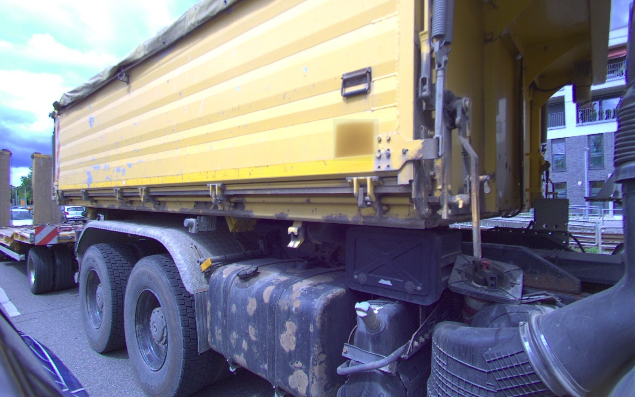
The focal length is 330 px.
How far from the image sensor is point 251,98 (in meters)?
1.56

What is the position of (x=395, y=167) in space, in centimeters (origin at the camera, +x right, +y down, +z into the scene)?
(28, -10, 111)

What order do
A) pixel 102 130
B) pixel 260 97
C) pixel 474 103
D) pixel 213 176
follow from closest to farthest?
1. pixel 474 103
2. pixel 260 97
3. pixel 213 176
4. pixel 102 130

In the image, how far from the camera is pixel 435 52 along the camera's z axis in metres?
1.04

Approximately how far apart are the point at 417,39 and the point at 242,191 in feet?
3.19

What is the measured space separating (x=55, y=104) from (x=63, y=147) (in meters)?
0.50

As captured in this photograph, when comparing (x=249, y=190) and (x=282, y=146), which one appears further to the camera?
(x=282, y=146)

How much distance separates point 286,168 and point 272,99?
15.6 inches

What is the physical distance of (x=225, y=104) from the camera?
160 cm

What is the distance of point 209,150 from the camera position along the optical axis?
6.45 ft

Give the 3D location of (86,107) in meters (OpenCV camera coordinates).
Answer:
(-2.21, -0.85, 3.23)

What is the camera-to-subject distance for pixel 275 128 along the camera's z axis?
185 cm

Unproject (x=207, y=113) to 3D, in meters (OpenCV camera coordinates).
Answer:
(-0.50, -0.39, 1.58)

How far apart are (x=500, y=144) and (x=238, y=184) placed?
1111mm

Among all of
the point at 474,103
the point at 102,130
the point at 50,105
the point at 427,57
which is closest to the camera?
the point at 427,57

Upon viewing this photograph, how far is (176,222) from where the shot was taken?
9.02ft

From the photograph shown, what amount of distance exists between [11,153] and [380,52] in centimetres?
1560

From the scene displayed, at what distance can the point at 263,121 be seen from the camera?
186 cm

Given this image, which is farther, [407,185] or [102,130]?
[102,130]

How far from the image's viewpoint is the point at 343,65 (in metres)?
1.30

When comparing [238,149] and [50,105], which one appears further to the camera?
[50,105]

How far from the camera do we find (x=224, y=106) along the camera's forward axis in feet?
5.16

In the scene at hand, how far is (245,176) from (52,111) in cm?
366
